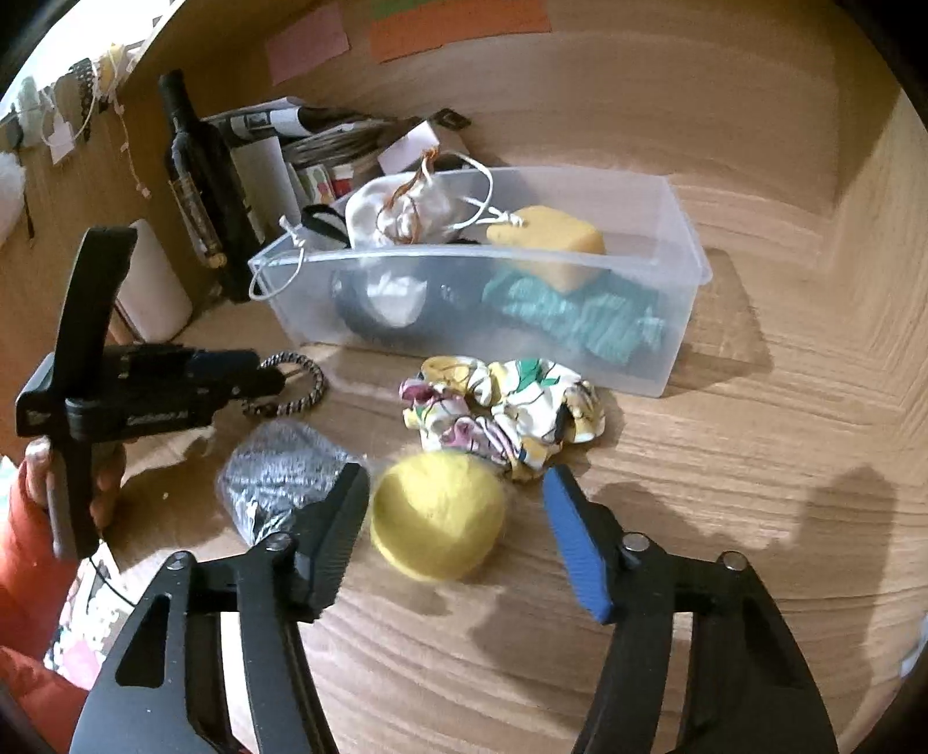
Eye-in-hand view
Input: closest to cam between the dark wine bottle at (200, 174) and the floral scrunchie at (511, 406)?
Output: the floral scrunchie
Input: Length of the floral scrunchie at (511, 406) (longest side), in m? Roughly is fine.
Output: roughly 0.09 metres
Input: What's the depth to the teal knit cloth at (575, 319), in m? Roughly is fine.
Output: roughly 0.15 metres
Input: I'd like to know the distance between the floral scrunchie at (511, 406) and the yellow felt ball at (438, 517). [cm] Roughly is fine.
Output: roughly 6 centimetres
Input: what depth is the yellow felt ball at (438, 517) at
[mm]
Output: roughly 106 millimetres
